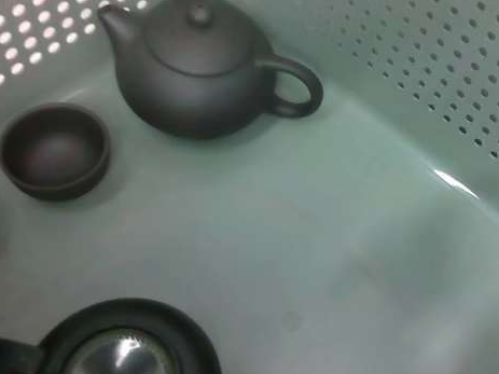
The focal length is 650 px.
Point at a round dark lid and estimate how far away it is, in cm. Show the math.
Pixel: (197, 35)
Endpoints: (147, 17), (250, 52)
Size in pixels = sqrt((250 - 147)**2 + (52 - 17)**2) = 109 px
Actual size ~ 5.4 cm
Depth = focal length * actual size / size in pixels = 650 * 5.4 / 109 = 32.2 cm
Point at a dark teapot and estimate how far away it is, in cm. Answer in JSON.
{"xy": [197, 67], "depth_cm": 31.7}
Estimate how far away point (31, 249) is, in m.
0.30
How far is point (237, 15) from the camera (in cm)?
33.7
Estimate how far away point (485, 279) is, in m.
0.33
